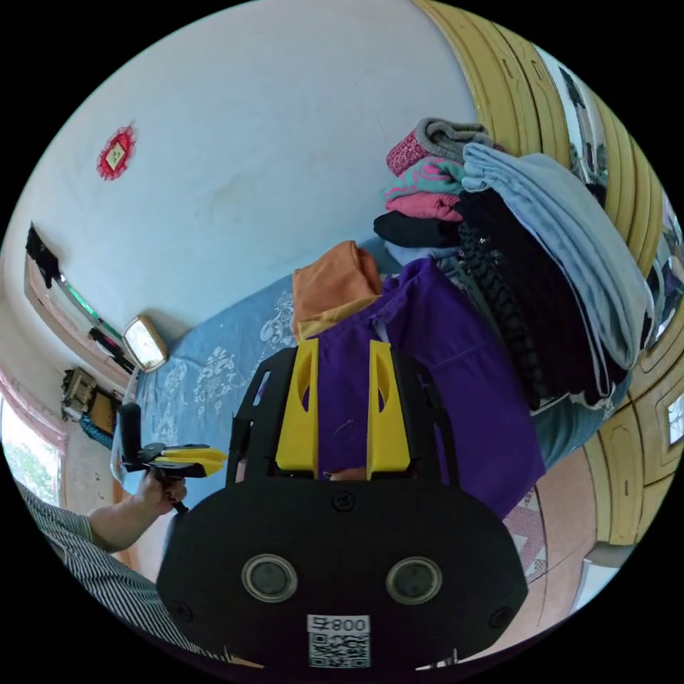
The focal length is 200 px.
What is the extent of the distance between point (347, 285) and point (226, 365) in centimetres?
61.4

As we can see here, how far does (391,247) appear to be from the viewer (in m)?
0.743

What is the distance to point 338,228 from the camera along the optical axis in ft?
2.760

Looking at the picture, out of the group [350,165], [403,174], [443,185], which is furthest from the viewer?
[350,165]

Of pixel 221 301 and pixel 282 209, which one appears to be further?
pixel 221 301

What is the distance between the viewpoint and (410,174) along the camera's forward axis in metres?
0.446

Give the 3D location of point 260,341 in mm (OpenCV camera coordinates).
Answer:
(-354, -21, 792)

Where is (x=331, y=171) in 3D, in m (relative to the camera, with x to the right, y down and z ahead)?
(-0.056, -0.721, 0.638)

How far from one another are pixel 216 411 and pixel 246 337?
1.144 feet

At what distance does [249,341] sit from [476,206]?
0.897 meters

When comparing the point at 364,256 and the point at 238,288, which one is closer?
the point at 364,256

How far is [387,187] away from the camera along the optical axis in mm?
634

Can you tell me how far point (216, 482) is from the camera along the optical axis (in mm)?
496

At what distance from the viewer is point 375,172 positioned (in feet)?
2.140

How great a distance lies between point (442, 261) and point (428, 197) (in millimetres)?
205

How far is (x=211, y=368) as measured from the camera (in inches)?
32.43

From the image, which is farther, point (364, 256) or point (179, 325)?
point (179, 325)

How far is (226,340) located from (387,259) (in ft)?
2.755

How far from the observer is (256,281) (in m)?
0.999

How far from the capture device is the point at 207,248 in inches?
31.09

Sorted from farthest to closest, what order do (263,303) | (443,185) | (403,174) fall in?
(263,303) → (403,174) → (443,185)

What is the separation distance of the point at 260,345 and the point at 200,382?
15.28 inches

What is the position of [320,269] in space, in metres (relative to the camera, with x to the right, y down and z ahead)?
(-0.095, -0.302, 0.750)
